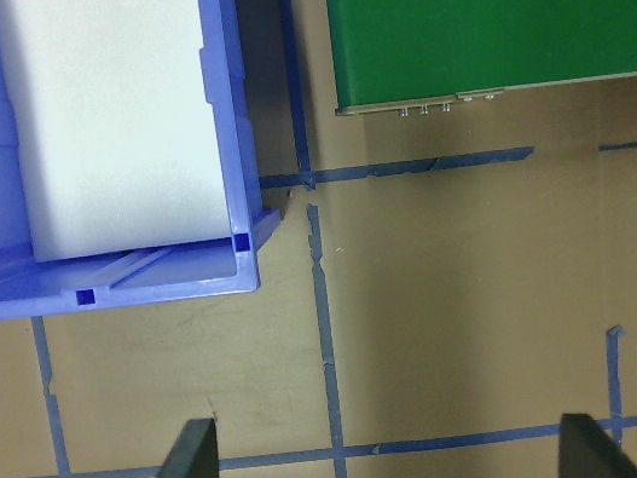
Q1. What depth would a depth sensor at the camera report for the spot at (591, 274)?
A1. 45.3 centimetres

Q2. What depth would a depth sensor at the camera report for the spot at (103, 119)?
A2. 42.6 centimetres

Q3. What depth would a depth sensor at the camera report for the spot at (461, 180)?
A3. 44.7 centimetres

